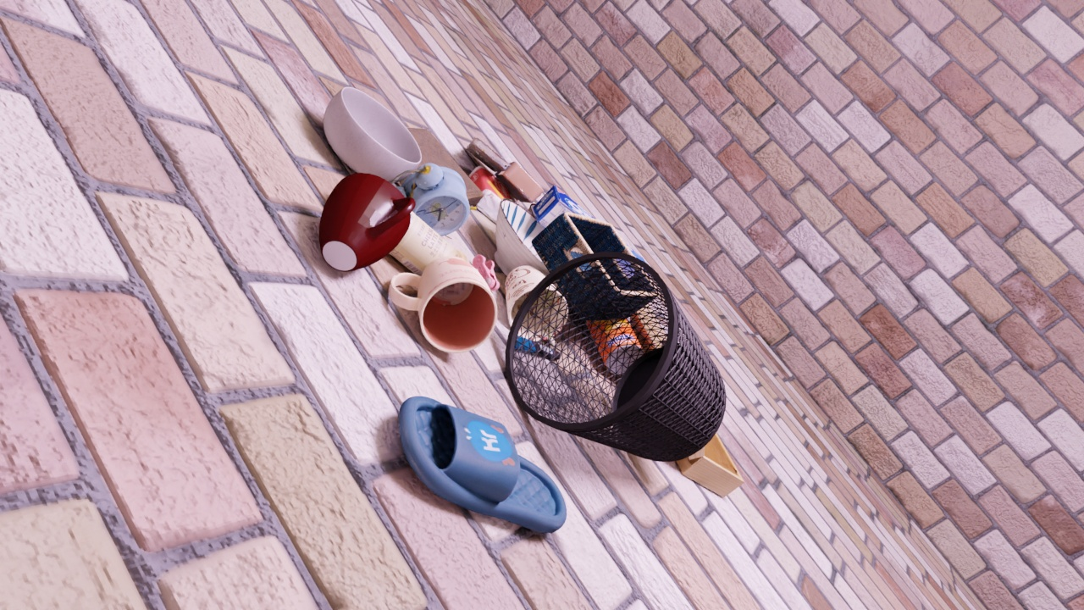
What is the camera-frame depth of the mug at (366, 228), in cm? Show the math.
Edge pixels: (357, 172), (357, 269)
Physical span across the line of sight ~ 9.7 cm
Apparent span = 269 - 172 = 97 px
Focal length ~ 780 px
Distance from the camera = focal length * physical span / apparent span = 780 * 9.7 / 97 = 78.0 cm
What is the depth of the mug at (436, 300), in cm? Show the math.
Edge pixels: (388, 298), (494, 298)
Physical span across the line of sight ~ 11.6 cm
Apparent span = 494 - 388 = 106 px
Distance from the camera = focal length * physical span / apparent span = 780 * 11.6 / 106 = 85.4 cm
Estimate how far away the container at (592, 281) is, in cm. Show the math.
Edge pixels: (555, 218), (626, 317)
Physical span across the line of sight ~ 17.9 cm
Apparent span = sqrt((626 - 555)**2 + (317 - 218)**2) = 122 px
Distance from the camera = focal length * physical span / apparent span = 780 * 17.9 / 122 = 114.4 cm
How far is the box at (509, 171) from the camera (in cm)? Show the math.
Edge pixels: (474, 139), (532, 202)
Physical span across the line of sight ~ 15.5 cm
Apparent span = sqrt((532 - 474)**2 + (202 - 139)**2) = 86 px
Distance from the camera = focal length * physical span / apparent span = 780 * 15.5 / 86 = 140.6 cm
